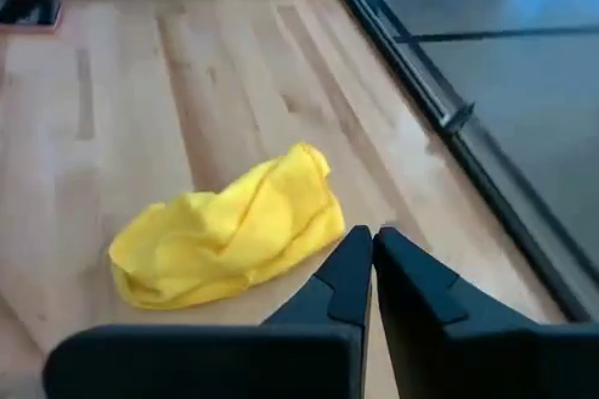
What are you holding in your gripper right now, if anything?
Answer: I'm not holding anything; my gripper is empty.
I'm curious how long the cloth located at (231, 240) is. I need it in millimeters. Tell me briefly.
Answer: It's 224 millimetres long.
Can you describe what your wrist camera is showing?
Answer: A crumpled yellow cloth lies on a light wooden surface beyond my dark gripper fingers, with a dark-edged grey area off to the right.
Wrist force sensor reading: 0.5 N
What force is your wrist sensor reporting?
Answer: My wrist force sensor reads 0.5 N.
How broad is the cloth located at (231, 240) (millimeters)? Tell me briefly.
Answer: About 99 millimetres.
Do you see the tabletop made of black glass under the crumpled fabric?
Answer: The surface under the fabric is light-coloured wood, not black glass.
